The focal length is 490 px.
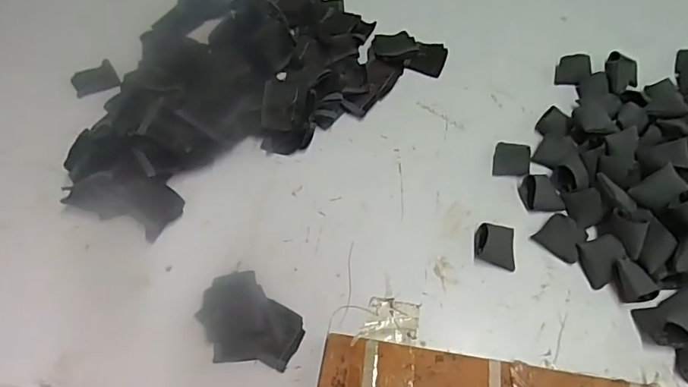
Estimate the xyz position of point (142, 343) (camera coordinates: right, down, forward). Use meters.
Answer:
(-0.175, 0.130, 0.425)

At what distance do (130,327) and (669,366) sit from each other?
0.46 metres

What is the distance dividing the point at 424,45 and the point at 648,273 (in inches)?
14.32

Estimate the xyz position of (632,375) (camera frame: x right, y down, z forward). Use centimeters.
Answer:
(23.7, 15.0, 40.3)

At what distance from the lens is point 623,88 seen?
565 mm

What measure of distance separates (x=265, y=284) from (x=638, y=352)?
328 mm

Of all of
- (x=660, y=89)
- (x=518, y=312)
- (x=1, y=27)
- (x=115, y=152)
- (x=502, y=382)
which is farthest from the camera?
(x=1, y=27)

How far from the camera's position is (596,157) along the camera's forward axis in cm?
50.1

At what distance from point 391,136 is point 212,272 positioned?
243mm

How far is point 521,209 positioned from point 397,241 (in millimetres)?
131

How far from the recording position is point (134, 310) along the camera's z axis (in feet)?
1.45

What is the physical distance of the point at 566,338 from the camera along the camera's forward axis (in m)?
0.42

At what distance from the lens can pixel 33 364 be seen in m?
0.42

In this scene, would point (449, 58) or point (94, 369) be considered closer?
point (94, 369)

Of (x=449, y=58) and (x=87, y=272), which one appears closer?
(x=87, y=272)

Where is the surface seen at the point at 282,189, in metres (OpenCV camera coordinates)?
(-0.065, -0.004, 0.515)

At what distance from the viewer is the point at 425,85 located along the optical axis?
599 millimetres

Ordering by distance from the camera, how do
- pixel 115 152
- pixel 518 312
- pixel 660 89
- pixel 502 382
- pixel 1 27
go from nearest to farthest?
1. pixel 502 382
2. pixel 518 312
3. pixel 115 152
4. pixel 660 89
5. pixel 1 27

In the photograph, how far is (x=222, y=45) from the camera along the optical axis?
598mm

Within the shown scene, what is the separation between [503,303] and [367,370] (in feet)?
0.46

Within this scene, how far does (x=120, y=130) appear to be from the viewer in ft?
1.64

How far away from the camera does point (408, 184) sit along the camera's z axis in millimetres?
516

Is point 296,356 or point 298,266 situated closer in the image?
point 296,356
